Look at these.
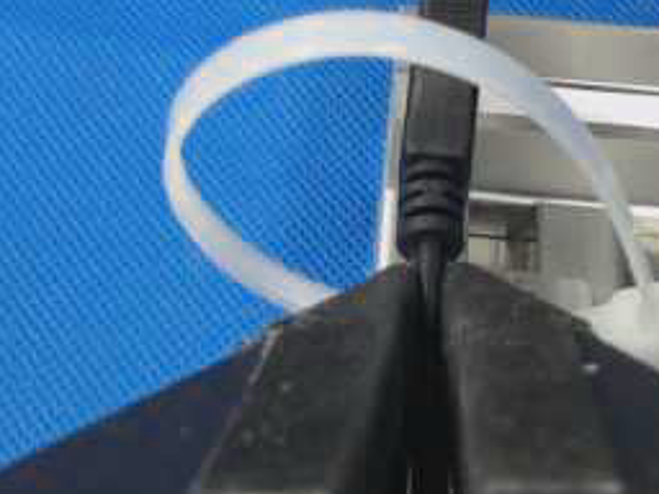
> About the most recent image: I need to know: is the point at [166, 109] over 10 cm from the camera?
Yes
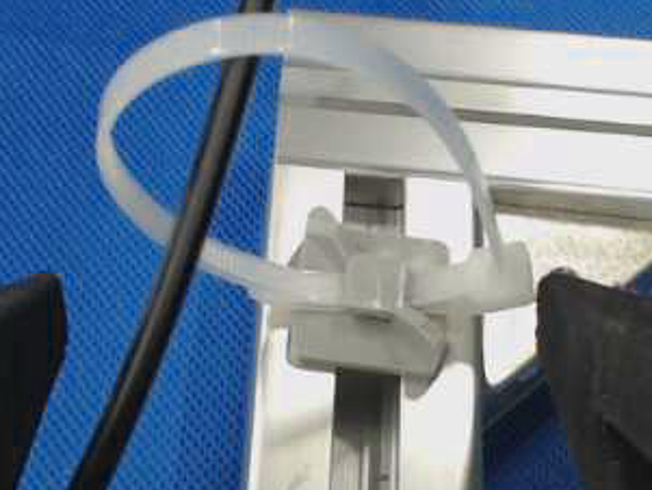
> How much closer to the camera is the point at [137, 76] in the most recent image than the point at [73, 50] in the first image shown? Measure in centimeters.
10.4 cm
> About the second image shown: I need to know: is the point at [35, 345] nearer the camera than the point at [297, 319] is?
Yes
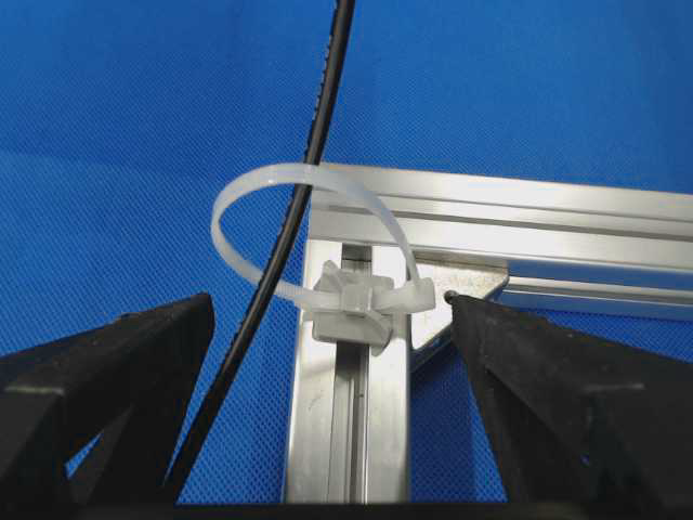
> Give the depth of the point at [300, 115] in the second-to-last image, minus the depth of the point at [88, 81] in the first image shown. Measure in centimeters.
-4.0 cm
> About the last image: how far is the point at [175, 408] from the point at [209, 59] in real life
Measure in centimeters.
17.6 cm
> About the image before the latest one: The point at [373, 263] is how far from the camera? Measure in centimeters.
18.0 cm
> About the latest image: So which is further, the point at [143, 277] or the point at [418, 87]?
The point at [418, 87]
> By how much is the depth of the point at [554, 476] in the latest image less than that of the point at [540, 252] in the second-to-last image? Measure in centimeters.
7.6 cm
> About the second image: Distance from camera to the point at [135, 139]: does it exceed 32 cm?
No
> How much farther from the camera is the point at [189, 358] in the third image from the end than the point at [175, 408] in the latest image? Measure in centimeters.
8.6 cm
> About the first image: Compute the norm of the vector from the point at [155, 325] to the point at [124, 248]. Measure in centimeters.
1.3 cm
